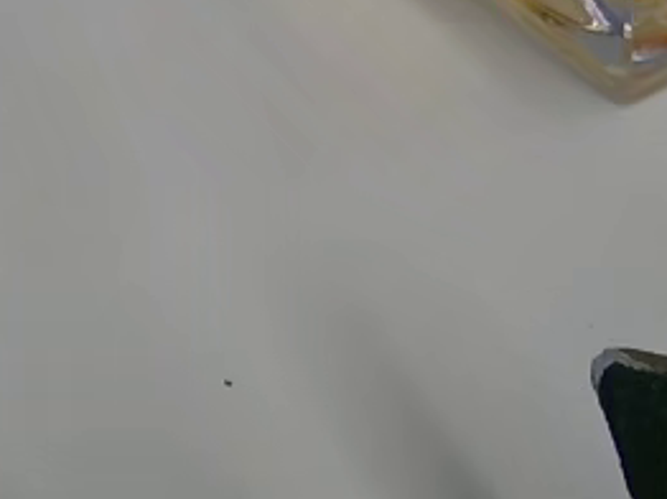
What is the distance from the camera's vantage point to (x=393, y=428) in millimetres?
168

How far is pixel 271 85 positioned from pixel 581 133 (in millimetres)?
67

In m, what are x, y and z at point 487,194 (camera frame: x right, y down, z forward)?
(0.028, -0.010, 0.196)

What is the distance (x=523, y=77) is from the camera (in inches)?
8.40

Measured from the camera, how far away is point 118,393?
0.180 meters

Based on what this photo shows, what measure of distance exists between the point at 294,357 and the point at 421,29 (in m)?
0.087

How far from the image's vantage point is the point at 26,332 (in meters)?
0.192

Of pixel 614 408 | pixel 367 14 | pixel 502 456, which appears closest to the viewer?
pixel 614 408

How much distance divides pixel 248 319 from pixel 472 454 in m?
0.048

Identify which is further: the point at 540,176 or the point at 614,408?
the point at 540,176

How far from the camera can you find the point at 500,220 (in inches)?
7.53

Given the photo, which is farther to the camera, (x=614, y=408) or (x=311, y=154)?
(x=311, y=154)

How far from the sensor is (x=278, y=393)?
175 mm

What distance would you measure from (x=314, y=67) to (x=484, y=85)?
0.038m

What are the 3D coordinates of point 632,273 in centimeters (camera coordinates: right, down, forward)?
(5.0, 0.4, 17.9)

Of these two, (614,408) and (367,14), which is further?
(367,14)

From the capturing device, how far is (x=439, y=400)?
16.9 centimetres

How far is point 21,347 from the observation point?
0.622 ft

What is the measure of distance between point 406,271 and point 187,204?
4.9 cm

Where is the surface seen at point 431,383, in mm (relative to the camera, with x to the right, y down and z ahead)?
(16, 23, 172)

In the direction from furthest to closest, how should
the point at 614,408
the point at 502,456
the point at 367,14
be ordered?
the point at 367,14 → the point at 502,456 → the point at 614,408

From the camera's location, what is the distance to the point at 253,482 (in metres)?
0.165

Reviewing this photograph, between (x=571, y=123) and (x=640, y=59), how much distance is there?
18 millimetres
